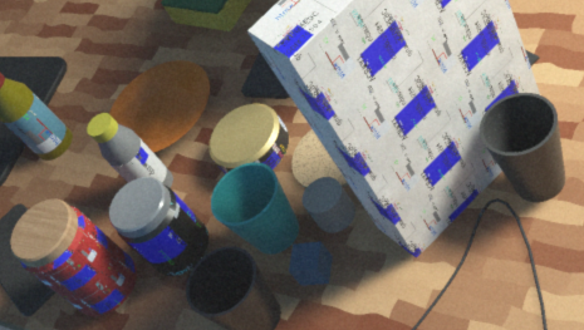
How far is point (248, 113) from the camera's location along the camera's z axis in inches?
39.70

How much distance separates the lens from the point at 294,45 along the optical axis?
2.138 ft

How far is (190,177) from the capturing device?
40.96 inches

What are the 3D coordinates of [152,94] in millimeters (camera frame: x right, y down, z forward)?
(-173, -87, 1145)

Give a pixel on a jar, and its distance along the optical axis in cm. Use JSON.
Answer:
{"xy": [158, 226], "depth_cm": 90.5}

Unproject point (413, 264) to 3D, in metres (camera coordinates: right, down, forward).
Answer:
(0.113, 0.092, 0.852)

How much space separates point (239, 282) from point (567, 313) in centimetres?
30.6

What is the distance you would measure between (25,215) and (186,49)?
344 millimetres

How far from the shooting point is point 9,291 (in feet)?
3.43

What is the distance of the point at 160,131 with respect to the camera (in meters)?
1.10

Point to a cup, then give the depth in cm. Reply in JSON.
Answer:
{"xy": [227, 287], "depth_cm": 88.6}

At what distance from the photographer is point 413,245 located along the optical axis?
2.761 feet

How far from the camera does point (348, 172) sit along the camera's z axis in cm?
79.3

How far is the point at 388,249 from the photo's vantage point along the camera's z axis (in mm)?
874
